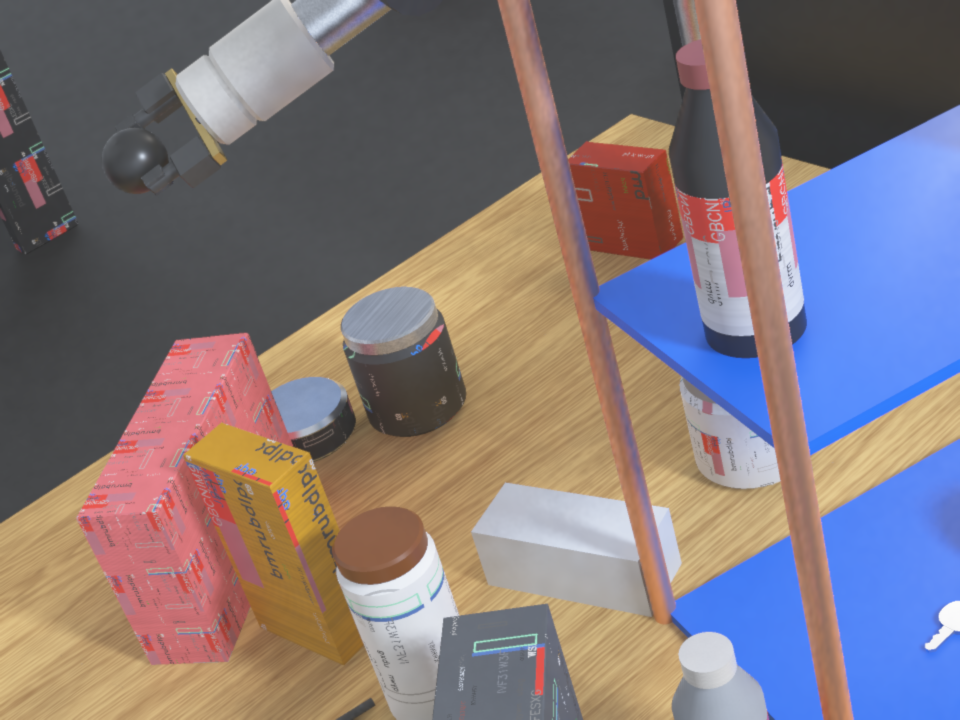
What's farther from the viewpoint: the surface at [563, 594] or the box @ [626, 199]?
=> the box @ [626, 199]
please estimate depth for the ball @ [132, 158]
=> 101.1 cm
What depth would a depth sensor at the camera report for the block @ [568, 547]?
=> 108.5 cm
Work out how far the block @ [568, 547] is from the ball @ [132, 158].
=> 38.9 cm
